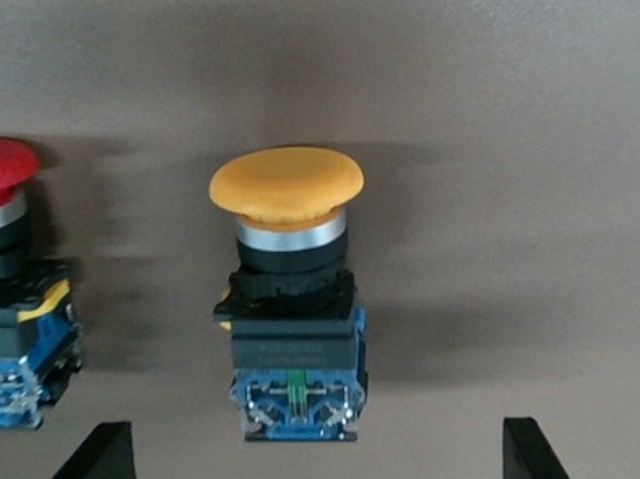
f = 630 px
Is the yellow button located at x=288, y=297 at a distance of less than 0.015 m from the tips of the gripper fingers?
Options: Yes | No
No
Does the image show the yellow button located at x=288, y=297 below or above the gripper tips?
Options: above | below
above
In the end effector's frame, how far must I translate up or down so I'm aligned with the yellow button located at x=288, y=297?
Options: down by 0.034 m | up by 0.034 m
up by 0.034 m
